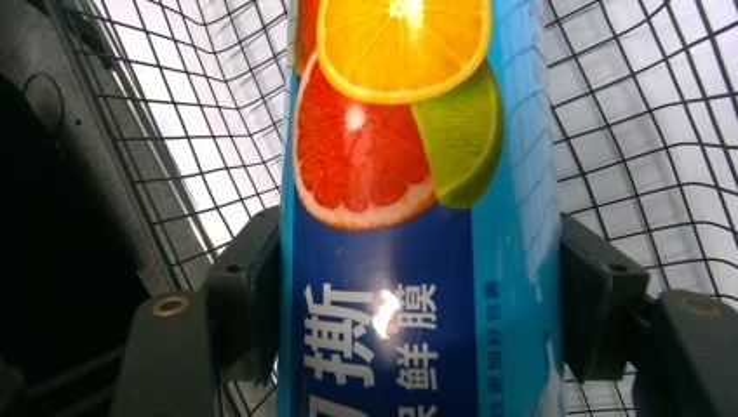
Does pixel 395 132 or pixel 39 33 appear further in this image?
pixel 39 33

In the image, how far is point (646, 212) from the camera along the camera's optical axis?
222 mm

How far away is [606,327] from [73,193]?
4.210ft

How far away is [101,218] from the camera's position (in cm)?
107.5

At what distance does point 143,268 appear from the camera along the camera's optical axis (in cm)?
110.6

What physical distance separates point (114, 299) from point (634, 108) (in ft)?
3.868

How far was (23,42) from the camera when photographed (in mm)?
1070

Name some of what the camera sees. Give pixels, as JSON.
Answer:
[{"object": "blue box", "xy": [408, 207]}]

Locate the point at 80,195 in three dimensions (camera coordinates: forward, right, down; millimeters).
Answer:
(1045, -804, -37)

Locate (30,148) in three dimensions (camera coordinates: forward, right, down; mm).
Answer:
(965, -872, -155)

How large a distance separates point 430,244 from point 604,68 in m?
0.207

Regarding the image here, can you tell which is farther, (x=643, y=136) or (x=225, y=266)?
(x=643, y=136)

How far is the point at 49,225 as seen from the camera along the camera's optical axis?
36.24 inches

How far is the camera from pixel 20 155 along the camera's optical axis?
0.930 metres

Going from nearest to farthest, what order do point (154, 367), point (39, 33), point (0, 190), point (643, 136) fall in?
point (154, 367) → point (643, 136) → point (0, 190) → point (39, 33)

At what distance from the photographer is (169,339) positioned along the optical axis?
0.196ft

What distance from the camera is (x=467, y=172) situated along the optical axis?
6.8 cm
